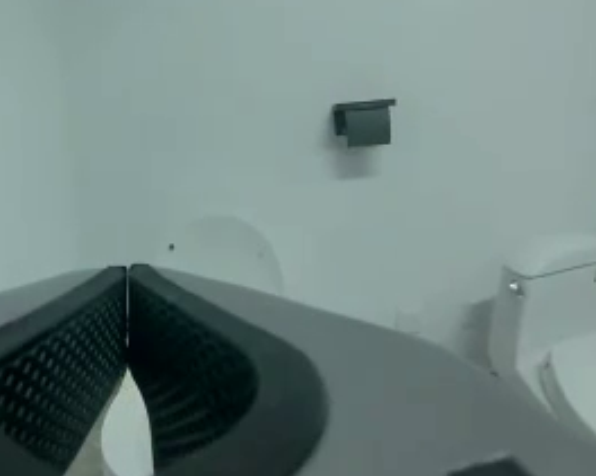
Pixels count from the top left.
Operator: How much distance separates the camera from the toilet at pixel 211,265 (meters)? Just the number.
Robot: 0.905
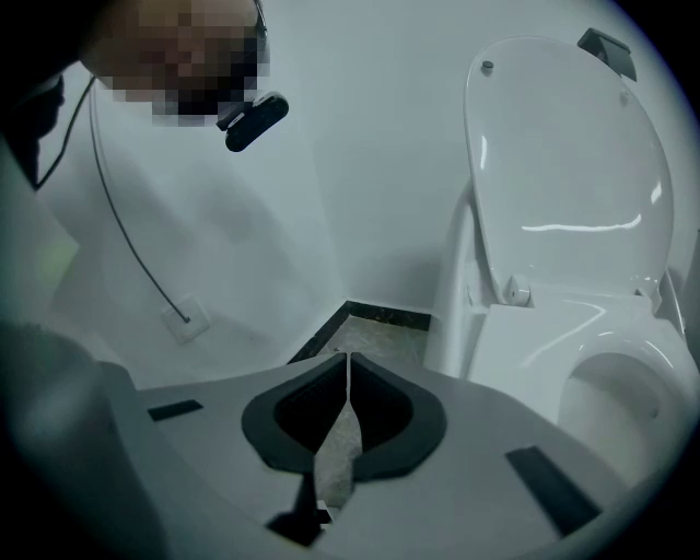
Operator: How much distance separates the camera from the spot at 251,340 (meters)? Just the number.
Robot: 0.453
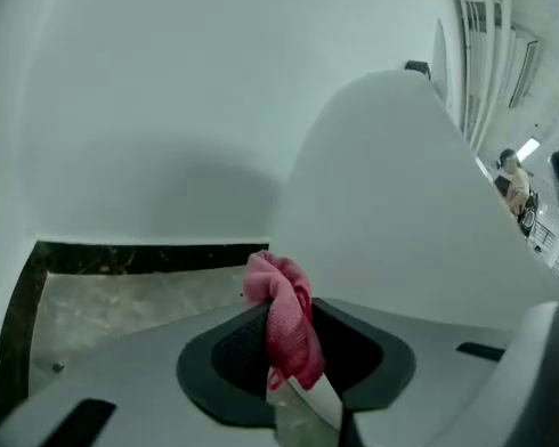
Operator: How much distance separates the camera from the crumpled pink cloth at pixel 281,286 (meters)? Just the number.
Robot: 0.100
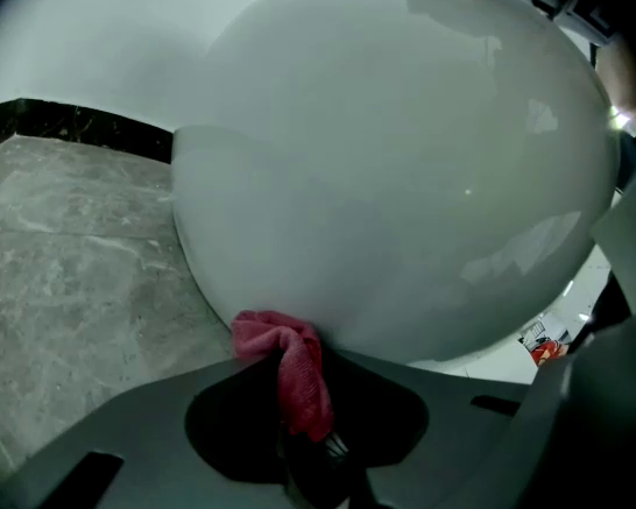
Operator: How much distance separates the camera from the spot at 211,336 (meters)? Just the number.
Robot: 0.178
